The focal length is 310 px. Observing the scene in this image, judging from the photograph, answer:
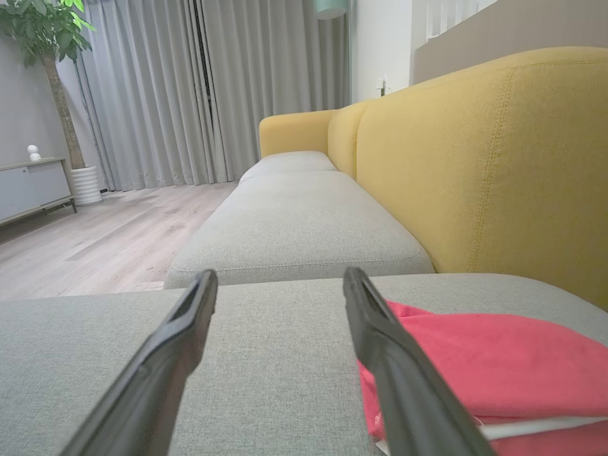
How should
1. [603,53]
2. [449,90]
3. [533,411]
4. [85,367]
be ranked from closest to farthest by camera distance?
[533,411] < [85,367] < [603,53] < [449,90]

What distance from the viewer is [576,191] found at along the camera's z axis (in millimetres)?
528

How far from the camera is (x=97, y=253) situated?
5.446 ft

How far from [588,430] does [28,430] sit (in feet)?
1.311

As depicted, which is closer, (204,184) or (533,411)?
(533,411)

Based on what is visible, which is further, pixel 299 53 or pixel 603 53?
pixel 299 53

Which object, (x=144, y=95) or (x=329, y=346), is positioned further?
(x=144, y=95)

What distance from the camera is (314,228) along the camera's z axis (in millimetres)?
708

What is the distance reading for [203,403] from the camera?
24.0 cm

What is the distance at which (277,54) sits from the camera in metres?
3.369

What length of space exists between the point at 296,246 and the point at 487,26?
3.230 ft

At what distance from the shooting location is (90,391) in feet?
0.818

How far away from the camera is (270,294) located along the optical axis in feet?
1.388

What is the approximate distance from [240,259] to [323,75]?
329.7cm

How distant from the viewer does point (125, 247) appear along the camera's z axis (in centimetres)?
173.7

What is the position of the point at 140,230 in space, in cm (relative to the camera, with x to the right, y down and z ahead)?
(-111.4, 1.7, 204.3)

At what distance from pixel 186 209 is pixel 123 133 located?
1.743 m

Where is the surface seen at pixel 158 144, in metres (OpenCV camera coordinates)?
(-1.691, -0.967, 3.563)

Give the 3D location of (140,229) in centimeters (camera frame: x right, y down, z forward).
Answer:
(-113.0, 0.9, 207.3)

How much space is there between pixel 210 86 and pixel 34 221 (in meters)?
2.188

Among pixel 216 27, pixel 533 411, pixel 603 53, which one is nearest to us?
pixel 533 411

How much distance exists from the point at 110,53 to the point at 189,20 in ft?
3.023

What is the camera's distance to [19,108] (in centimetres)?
252.6
